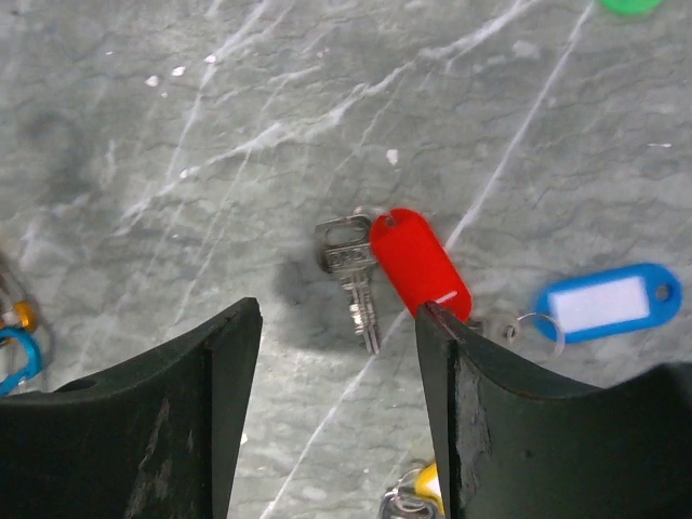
Sorting the blue carabiner and the red-tagged key at (414,260) by pixel row counted from the top, smallest first, which ends up first in the list: the blue carabiner or the red-tagged key at (414,260)?
Answer: the red-tagged key
Sliding the blue carabiner away from the red-tagged key at (414,260)? Push it right or left, as the camera sees it?
Answer: left
A horizontal scan of the image sees the red-tagged key at (414,260) before the blue carabiner. At which edge, right or left, does the scan finish?
Answer: left
